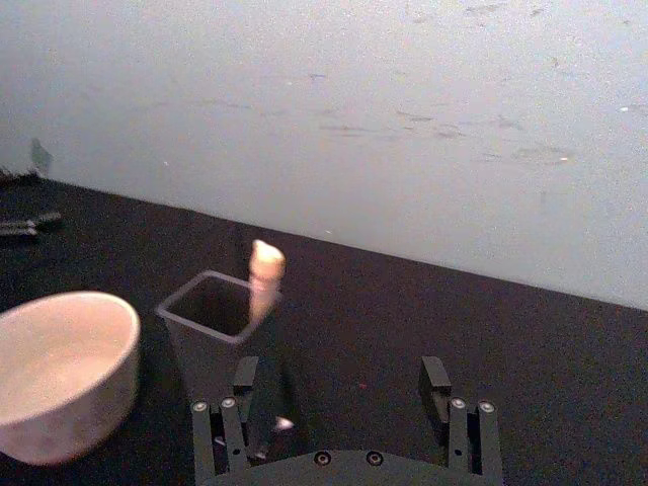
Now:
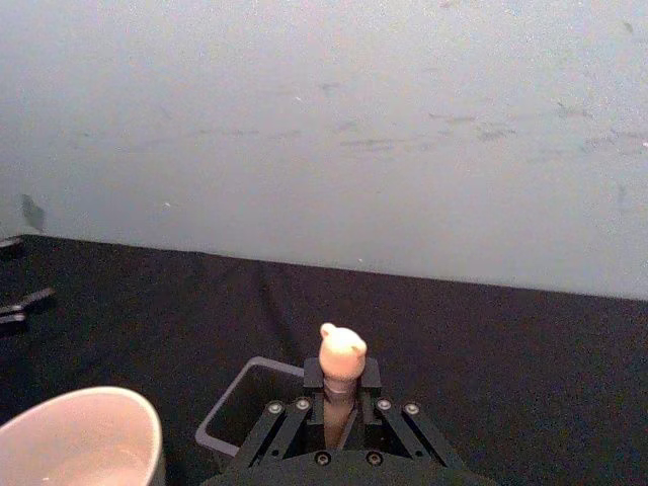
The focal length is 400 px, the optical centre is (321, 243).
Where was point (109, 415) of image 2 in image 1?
[99, 319]
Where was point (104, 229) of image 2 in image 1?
[105, 179]
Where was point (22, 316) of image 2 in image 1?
[35, 231]
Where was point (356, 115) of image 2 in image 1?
[336, 104]
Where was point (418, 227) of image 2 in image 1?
[379, 207]
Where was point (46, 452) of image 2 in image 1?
[47, 340]
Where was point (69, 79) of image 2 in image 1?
[89, 37]
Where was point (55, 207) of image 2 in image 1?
[62, 153]
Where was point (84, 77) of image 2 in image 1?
[103, 38]
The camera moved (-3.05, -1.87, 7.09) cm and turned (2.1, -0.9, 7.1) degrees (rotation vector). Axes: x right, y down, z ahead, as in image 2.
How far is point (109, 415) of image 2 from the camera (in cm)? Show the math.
Match in image 1: (99, 319)
Lens distortion: small
Corrected for the turn = (99, 319) rotated by (-2.1, 0.9, -7.1) degrees = (117, 360)
Disparity in y = 360 − 415 = -55 px
Pixels from centre = 360 − 243 = 117 px
Depth = (focal length × move down − pixels from centre × move ahead) ÷ disparity = (400 × (-1.87) − 117 × 7.09) ÷ (-55) = (-748 − 829.53) ÷ (-55) = -1577.53 ÷ (-55) = 28.7 cm
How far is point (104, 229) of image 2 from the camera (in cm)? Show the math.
Match in image 1: (105, 179)
Lens distortion: small
Corrected for the turn = (105, 179) rotated by (-2.1, 0.9, -7.1) degrees = (109, 221)
Disparity in y = 221 − 229 = -8 px, too small to triangulate
Depth by eye ≈ 66.7 cm
